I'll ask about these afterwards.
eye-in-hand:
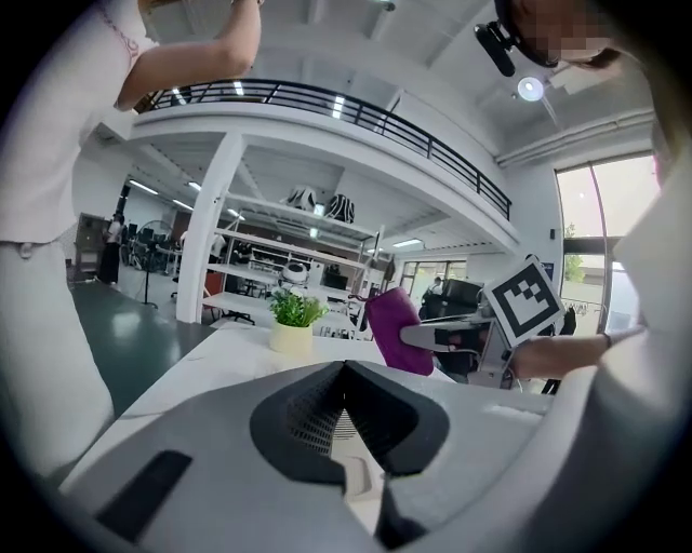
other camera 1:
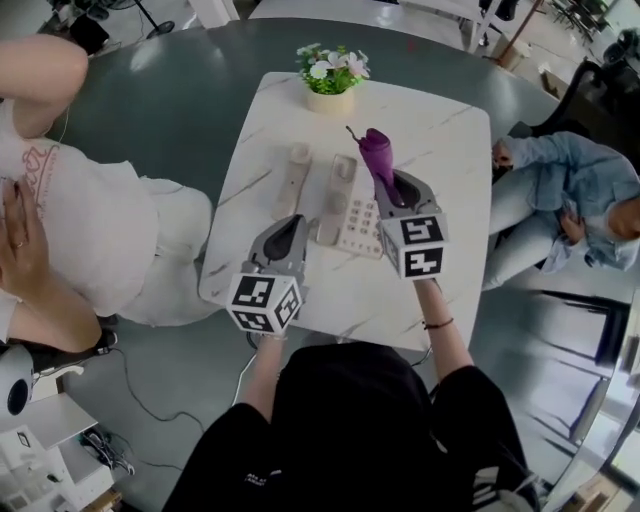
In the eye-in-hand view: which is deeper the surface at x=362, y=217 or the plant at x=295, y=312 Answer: The surface at x=362, y=217.
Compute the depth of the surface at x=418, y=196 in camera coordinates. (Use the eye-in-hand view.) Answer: Approximately 2.04 m.
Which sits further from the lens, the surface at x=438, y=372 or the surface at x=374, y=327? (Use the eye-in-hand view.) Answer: The surface at x=438, y=372.
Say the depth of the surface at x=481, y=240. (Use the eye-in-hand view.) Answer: Approximately 3.14 m.
